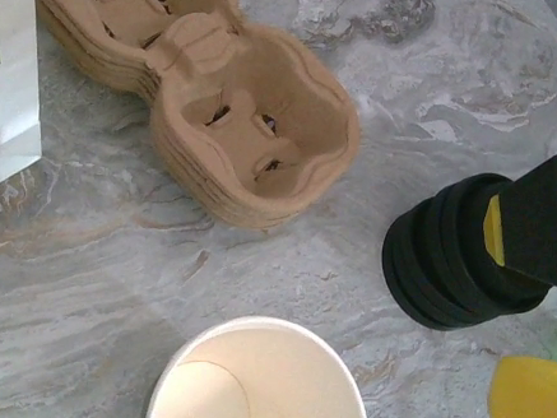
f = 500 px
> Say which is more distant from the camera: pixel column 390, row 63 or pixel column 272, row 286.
Pixel column 390, row 63.
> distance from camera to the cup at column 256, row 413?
About 28.4 cm.
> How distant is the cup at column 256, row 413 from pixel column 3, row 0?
About 23.8 cm.
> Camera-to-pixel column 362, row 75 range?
About 41.1 cm.
